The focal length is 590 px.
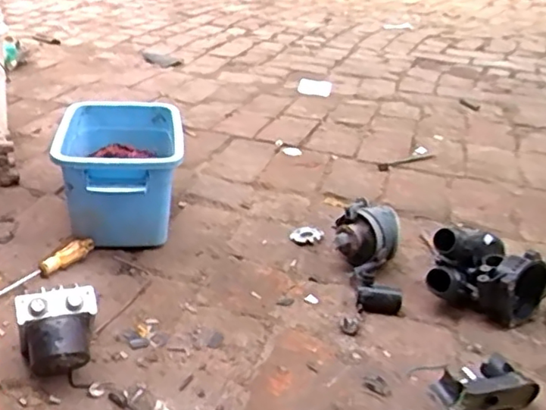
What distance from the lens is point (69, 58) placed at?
204.4 cm

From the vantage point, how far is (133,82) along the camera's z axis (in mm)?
1816

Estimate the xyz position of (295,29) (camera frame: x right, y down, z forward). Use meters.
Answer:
(0.105, -0.821, 2.756)

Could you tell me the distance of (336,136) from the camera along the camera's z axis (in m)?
1.458

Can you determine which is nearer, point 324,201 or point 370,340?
point 370,340

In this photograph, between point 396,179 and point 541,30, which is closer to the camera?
point 396,179

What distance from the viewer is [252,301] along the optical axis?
2.732ft

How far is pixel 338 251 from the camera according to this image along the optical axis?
950mm

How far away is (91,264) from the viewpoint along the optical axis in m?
0.866

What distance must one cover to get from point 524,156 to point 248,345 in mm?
900

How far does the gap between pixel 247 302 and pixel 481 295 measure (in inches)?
12.30

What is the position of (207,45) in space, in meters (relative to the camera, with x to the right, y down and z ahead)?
(-0.260, -0.640, 2.330)

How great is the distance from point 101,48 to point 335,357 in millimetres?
1802

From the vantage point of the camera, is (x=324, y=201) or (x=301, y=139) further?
(x=301, y=139)

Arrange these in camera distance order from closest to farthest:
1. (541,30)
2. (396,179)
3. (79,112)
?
(79,112) → (396,179) → (541,30)

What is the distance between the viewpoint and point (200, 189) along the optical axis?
1151mm

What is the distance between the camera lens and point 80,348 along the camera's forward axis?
0.644 metres

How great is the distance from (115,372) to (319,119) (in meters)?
1.032

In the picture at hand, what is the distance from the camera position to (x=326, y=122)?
5.119 feet

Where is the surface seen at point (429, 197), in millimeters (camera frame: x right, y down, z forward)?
(296, -15, 1171)

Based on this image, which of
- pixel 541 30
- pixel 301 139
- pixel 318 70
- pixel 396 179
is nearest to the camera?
pixel 396 179

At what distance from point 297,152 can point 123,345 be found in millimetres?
756

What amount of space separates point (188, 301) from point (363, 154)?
2.210ft
